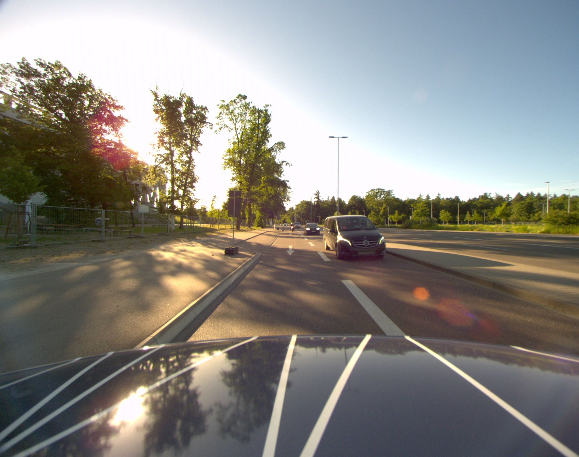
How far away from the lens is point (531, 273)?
5.72 metres

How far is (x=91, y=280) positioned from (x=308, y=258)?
7.49m

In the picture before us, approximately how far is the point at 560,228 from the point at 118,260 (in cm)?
3491

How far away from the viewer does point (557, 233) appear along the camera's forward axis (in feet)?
66.8

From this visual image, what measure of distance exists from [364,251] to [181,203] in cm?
3238

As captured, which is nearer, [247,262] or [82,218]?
[247,262]

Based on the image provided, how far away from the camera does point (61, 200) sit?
2388 cm

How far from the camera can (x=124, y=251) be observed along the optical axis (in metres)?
11.3

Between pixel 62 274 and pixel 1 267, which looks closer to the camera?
pixel 62 274

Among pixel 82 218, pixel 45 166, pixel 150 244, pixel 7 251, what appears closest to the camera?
pixel 7 251

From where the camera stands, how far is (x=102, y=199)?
2777 centimetres

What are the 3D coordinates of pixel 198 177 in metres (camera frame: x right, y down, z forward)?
(-13.31, -7.50, 32.38)

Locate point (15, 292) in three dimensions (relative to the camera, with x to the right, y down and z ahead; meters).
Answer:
(-5.90, 1.38, 4.91)

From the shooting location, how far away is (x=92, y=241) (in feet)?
50.1

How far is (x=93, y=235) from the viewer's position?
752 inches

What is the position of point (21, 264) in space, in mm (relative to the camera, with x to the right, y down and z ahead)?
(-8983, 1215, 7629)

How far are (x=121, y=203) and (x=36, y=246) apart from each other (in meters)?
14.5

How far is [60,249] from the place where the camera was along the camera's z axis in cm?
1099

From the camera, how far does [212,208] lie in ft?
179

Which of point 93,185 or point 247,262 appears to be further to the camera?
point 93,185

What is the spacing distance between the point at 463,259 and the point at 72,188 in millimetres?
35535

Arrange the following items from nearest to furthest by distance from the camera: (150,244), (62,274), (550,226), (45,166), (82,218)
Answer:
(62,274), (150,244), (550,226), (45,166), (82,218)

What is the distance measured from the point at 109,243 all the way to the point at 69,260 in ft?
18.7
